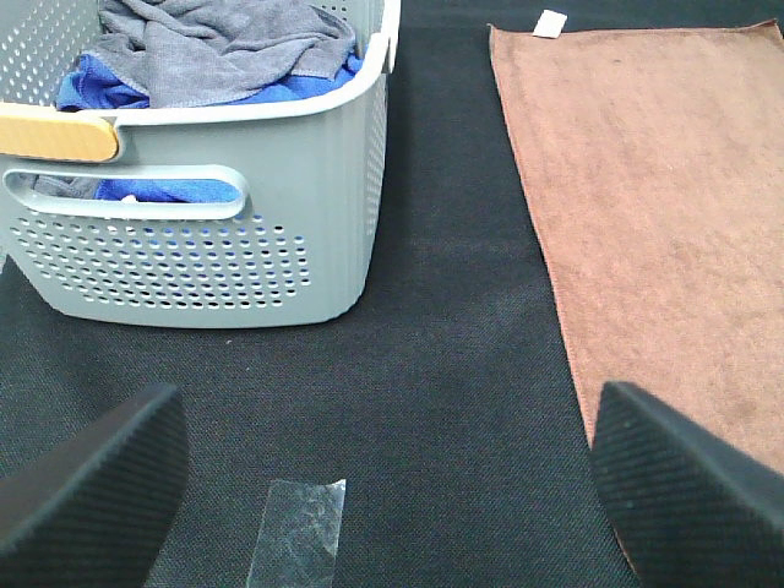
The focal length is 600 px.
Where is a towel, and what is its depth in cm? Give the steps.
Pixel: (180, 52)
Endpoints: (90, 53), (348, 53)
Size in pixels = 348 - 90 = 258 px
Real size ≈ 21.7 cm
Depth = focal length · real size / size in pixels = 600 · 21.7 / 258 = 50.5 cm
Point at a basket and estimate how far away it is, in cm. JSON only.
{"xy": [278, 256], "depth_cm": 35.9}
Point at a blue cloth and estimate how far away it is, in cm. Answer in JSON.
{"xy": [91, 86], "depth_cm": 49.7}
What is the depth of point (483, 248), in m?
0.480
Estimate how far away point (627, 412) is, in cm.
10.6
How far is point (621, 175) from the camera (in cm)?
53.6
